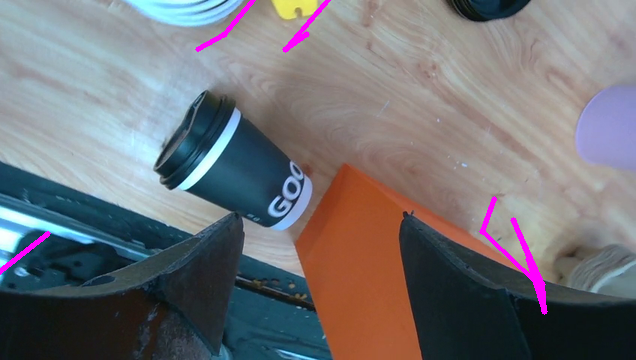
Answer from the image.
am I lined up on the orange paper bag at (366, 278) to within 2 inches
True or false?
false
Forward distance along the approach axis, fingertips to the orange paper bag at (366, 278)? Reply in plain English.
Counting only the direction the gripper points, the orange paper bag at (366, 278) is ahead of the jaw tips by 0.4 inches.
